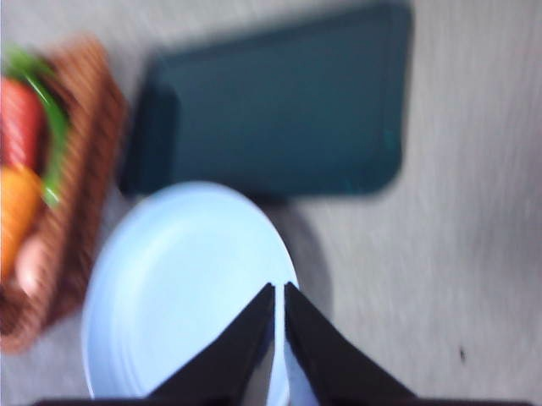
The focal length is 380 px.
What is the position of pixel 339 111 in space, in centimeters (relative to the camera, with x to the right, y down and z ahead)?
(4.4, -6.5, 27.5)

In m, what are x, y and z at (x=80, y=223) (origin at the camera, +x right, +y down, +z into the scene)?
(-0.174, 0.019, 0.339)

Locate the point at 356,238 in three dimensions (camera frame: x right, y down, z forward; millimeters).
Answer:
(51, 24, 250)

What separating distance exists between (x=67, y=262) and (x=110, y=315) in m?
0.06

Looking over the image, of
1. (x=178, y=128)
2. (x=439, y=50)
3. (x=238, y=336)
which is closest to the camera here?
(x=238, y=336)

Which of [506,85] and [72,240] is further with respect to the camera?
[72,240]

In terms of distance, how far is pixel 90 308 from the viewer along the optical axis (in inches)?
12.29

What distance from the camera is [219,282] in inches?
11.33

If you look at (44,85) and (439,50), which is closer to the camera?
(439,50)

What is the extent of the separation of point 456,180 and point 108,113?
0.31m

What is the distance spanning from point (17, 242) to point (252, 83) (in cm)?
27.2

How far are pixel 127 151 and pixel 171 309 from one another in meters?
0.17

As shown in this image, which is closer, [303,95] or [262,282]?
[262,282]

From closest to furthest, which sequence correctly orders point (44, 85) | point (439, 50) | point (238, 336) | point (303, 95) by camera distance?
point (238, 336) → point (439, 50) → point (303, 95) → point (44, 85)

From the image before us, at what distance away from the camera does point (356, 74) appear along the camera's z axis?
27.7cm

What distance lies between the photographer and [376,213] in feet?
0.81

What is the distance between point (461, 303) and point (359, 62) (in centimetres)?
17.6

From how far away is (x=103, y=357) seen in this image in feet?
1.00

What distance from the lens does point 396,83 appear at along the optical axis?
0.26 meters

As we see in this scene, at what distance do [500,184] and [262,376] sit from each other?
19.1 centimetres

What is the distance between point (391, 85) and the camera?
260 millimetres

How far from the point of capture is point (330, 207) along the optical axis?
0.26 metres

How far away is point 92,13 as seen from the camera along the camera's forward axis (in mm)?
500
